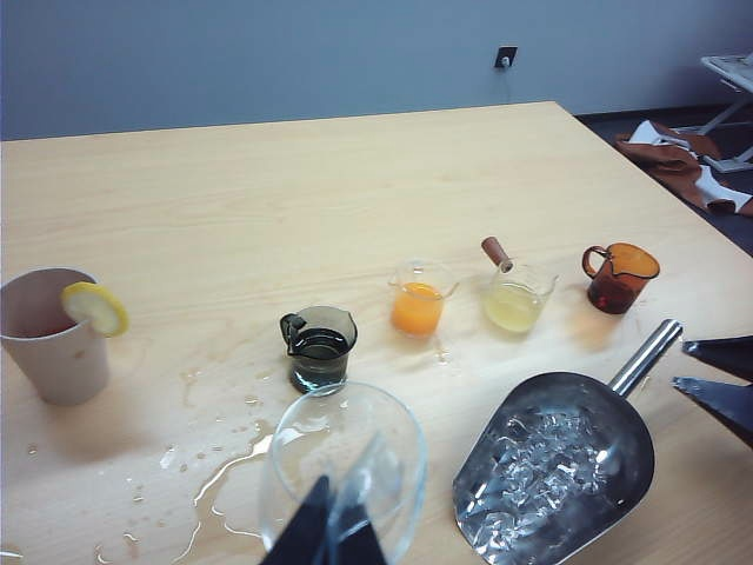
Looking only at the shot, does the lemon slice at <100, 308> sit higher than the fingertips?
yes

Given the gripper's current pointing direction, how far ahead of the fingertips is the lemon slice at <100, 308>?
0.256 m

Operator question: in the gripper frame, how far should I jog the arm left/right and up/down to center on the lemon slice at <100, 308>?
0.195 m to the left / 0.120 m down

